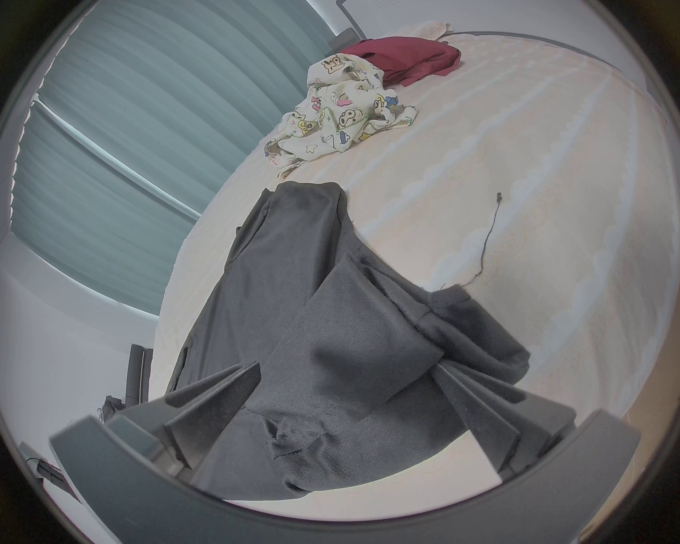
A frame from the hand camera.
| camera depth of the surface at [436, 416] | 7.5cm |
| the surface at [306, 161] distance to camera | 31.2cm |
| the surface at [362, 435] distance to camera | 9.1cm |
| distance the surface at [362, 435] to the surface at [338, 139] | 33.3cm |
| closer one (the surface at [338, 139], the surface at [255, 332]) | the surface at [255, 332] |
| the surface at [387, 138] camera distance | 20.8cm |
